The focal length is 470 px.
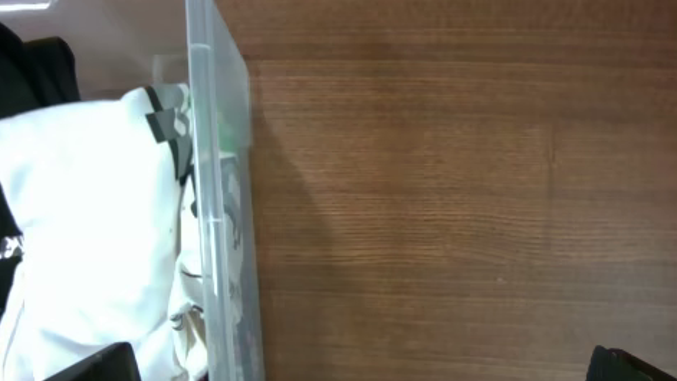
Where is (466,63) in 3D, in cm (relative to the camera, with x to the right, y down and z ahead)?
(9.6, -9.4, 34.2)

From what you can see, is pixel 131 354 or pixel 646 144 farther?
pixel 646 144

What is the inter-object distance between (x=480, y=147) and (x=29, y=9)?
0.966ft

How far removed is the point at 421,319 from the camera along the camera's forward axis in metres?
0.325

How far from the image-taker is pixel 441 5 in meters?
0.348

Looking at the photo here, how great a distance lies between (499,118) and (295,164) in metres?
0.153

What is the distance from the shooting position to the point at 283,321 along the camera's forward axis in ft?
1.096

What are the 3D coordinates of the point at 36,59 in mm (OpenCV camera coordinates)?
(-177, -77, 287)

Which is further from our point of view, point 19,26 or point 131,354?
point 19,26

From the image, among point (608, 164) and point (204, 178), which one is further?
point (608, 164)

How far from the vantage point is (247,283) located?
31.9 cm

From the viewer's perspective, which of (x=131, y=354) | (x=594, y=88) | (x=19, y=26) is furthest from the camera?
(x=594, y=88)

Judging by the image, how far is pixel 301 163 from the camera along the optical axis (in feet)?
1.133

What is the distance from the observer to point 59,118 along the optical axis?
26.8cm

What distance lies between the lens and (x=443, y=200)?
0.333 metres

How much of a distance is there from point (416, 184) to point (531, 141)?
90 millimetres

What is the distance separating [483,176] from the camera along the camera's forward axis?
1.088 feet

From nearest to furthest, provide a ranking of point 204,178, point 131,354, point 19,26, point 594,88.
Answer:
point 131,354 → point 204,178 → point 19,26 → point 594,88

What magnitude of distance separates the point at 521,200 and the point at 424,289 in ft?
0.310

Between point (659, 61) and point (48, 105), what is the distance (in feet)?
1.358

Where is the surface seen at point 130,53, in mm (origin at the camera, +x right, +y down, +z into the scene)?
(-145, -96, 339)

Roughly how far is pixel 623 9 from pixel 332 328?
32.0 centimetres

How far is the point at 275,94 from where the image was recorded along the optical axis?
0.353 meters
